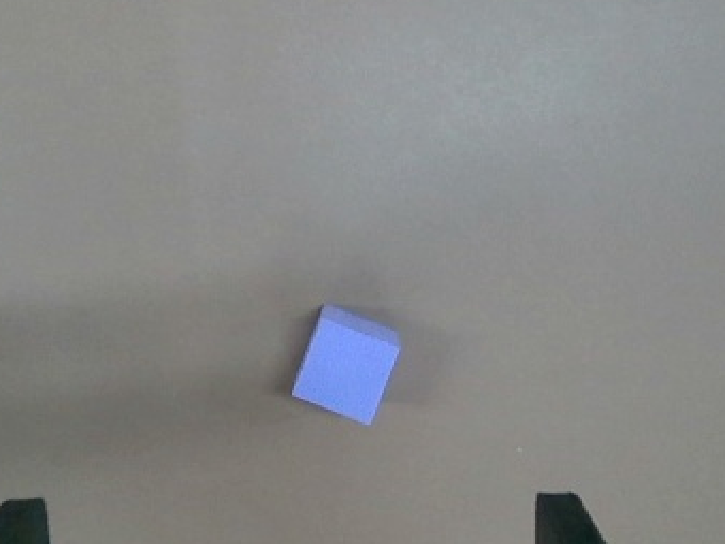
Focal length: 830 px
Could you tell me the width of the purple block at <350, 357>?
I'd put it at 5.9 centimeters.
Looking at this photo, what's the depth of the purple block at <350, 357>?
Depth: 58.4 centimeters.
